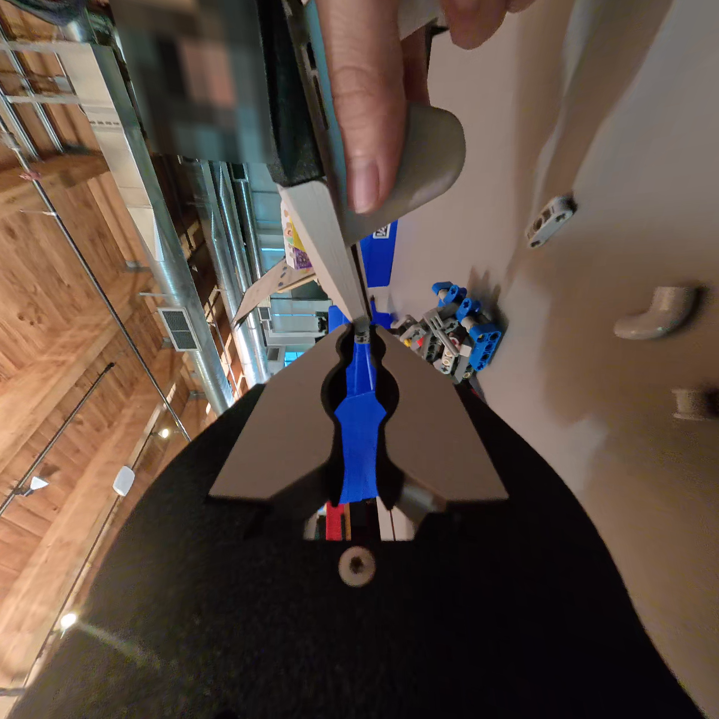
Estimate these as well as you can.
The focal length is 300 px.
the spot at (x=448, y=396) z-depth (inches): 3.6
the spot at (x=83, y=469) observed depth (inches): 125.9
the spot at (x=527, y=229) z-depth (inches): 5.4
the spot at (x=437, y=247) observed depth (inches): 10.9
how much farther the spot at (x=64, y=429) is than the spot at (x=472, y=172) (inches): 108.5
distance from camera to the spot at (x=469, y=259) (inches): 8.4
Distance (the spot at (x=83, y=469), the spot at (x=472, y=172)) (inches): 174.4
